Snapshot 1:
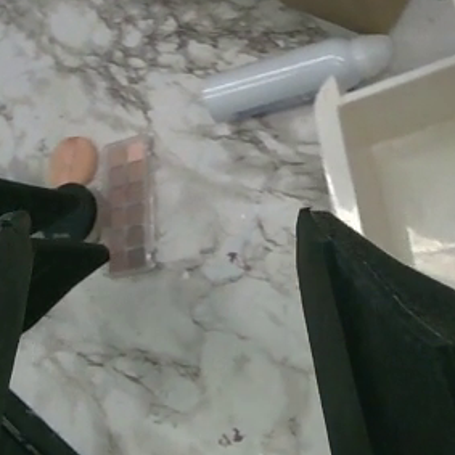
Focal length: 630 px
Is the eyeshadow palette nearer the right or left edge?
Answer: Left
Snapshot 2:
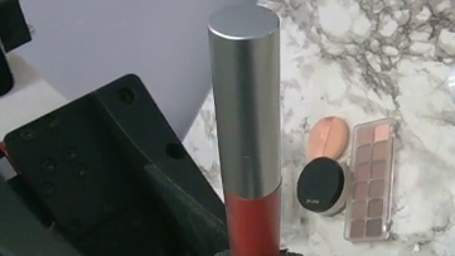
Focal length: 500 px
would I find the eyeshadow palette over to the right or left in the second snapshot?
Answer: Right
